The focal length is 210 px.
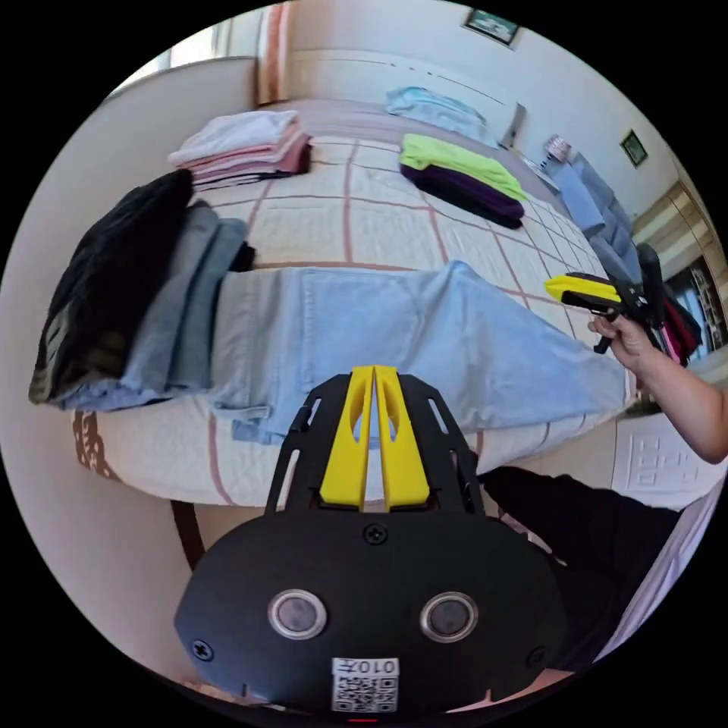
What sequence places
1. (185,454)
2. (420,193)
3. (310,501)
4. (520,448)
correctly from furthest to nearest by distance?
(420,193) → (520,448) → (185,454) → (310,501)

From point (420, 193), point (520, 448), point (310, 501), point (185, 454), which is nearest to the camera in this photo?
point (310, 501)

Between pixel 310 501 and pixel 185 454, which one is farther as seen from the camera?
pixel 185 454

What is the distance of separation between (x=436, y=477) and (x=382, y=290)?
0.743ft

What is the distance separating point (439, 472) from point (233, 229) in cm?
31.0

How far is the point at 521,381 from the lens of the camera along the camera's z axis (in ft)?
0.895

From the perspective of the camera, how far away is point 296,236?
0.294 m

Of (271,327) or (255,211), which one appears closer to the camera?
(271,327)

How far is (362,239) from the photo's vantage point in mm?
311

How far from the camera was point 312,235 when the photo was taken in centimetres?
29.9

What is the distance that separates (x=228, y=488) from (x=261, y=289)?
9.86 inches

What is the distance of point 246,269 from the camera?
25.7 cm

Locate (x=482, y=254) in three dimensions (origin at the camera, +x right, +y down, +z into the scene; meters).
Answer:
(0.231, -0.236, 0.352)

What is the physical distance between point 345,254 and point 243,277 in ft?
0.519

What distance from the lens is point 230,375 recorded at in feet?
0.635

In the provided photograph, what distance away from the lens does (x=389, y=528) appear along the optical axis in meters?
0.047

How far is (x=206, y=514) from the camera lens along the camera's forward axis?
24.54 inches

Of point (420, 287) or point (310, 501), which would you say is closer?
point (310, 501)

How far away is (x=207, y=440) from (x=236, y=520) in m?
0.759

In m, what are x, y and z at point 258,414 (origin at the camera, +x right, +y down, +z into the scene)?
(-0.118, 0.046, 0.210)

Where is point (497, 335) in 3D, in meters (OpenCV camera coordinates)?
(0.192, -0.054, 0.279)

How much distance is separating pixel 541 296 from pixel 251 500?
65.2 cm

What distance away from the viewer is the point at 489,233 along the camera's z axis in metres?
0.378
